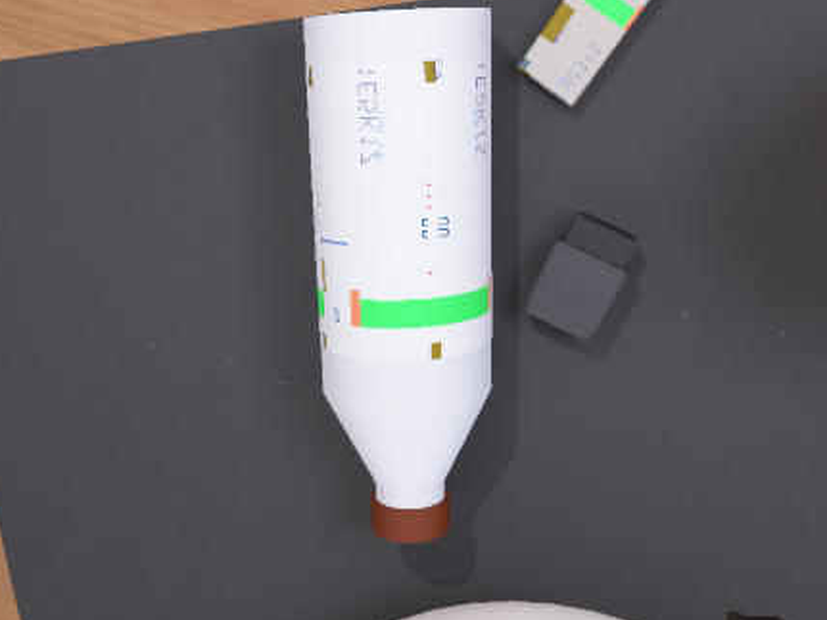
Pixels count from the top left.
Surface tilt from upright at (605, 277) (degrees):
89
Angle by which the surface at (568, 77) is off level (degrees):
0
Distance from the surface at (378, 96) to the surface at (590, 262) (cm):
10
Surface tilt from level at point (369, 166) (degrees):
8
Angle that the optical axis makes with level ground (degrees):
73
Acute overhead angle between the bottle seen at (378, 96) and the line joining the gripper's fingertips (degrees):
87
